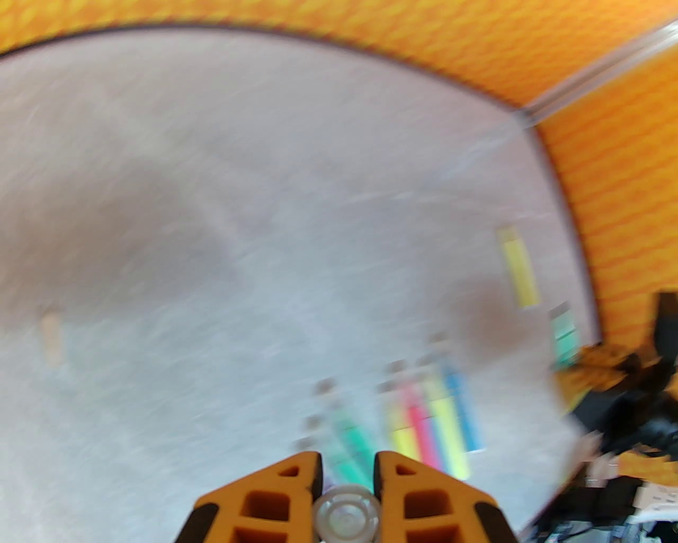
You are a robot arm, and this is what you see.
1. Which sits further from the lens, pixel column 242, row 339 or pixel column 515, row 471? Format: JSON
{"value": "pixel column 515, row 471"}
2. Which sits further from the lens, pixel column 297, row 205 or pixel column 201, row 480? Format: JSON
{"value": "pixel column 297, row 205"}
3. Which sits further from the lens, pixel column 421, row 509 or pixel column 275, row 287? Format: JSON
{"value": "pixel column 275, row 287"}
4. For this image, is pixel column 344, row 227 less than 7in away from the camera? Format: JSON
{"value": false}
